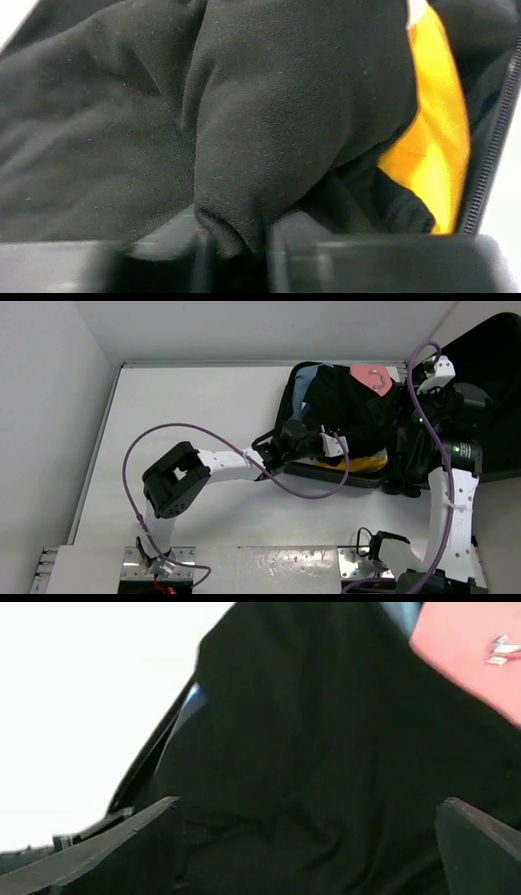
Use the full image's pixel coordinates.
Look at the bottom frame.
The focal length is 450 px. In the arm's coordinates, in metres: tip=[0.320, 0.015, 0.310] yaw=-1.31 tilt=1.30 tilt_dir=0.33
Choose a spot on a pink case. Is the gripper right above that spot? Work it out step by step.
Pink case: at (514, 634)
Spot straight below the gripper: (366, 867)
Offset right in the picture ≈ 0.112 m
Offset up in the picture ≈ 0.161 m
Picture right, in the arm's axes = (cos(yaw), sin(yaw)) = (cos(-1.31), sin(-1.31)) = (0.258, -0.966)
Picture up, in the arm's axes = (-sin(yaw), cos(yaw)) = (0.966, 0.258)
Move = offset right · picture right + offset up · picture up = 0.112 · (0.258, -0.966) + 0.161 · (0.966, 0.258) = (0.184, -0.067) m
New position = tip + move = (0.320, 0.015) + (0.184, -0.067) = (0.504, -0.052) m
Distance to move = √(0.184² + (-0.067)²) = 0.196 m
Lined up (within 0.02 m)? 0.196 ≥ 0.02, so no
